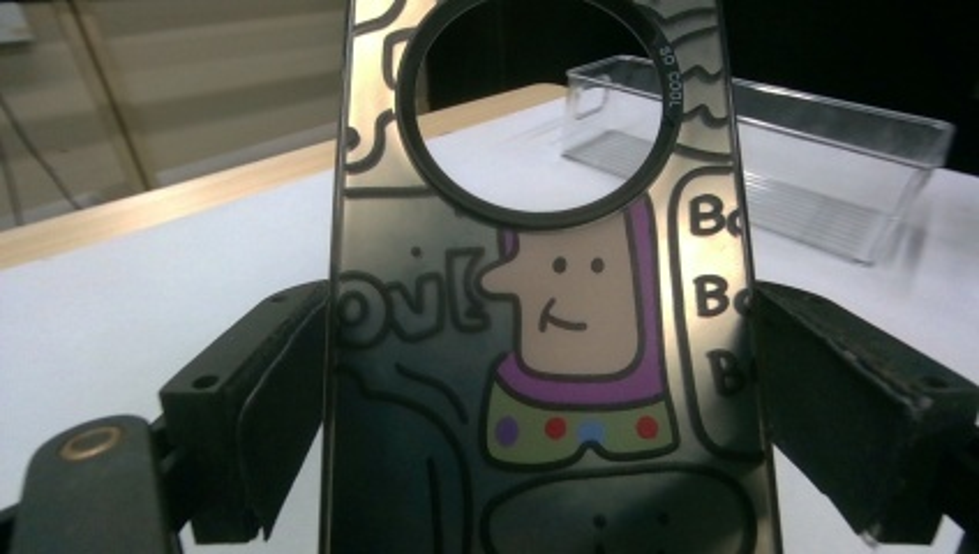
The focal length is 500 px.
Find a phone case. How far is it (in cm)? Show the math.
Pixel: (546, 421)
Edges: (331, 277), (749, 277)
Size in the image = 749 - 331 = 418 px
Real size ≈ 6.8 cm
Depth = focal length * real size / size in the image = 500 * 6.8 / 418 = 8.1 cm
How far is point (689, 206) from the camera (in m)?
0.083
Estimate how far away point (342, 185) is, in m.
0.085
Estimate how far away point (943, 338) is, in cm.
27.6
